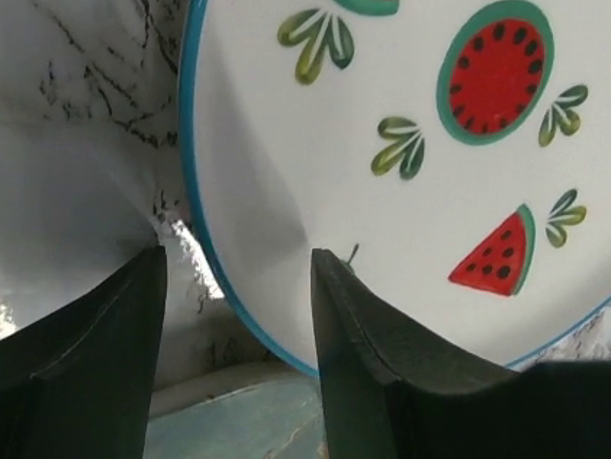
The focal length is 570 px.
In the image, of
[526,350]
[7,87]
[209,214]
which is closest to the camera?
[7,87]

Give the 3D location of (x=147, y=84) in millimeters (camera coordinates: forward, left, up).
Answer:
(129, 37, 34)

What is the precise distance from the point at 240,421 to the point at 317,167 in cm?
9.0

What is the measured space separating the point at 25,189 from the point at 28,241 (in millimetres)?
14

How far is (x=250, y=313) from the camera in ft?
0.513

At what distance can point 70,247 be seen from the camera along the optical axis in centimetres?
13.8

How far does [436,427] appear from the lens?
1.95 inches

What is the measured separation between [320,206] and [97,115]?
6.4 centimetres

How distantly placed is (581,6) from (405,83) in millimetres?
61

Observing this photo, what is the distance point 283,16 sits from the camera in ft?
0.416

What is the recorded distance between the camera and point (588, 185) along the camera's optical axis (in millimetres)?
206

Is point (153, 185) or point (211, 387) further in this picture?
point (211, 387)

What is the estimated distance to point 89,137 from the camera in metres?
0.128

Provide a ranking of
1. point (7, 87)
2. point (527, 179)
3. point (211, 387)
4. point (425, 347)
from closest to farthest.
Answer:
1. point (425, 347)
2. point (7, 87)
3. point (211, 387)
4. point (527, 179)

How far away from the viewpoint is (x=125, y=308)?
10.8cm

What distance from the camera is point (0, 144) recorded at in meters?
0.120

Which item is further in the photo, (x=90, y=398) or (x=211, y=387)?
(x=211, y=387)

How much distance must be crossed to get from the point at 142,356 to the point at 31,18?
0.076 m

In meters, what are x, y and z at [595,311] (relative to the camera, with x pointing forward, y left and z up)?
(0.227, -0.111, -0.031)

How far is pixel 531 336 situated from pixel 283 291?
10.9 cm

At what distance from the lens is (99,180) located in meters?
0.134

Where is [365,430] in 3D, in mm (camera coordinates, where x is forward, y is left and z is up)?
(77, -8, -26)

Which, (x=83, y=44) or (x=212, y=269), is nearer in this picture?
(x=83, y=44)
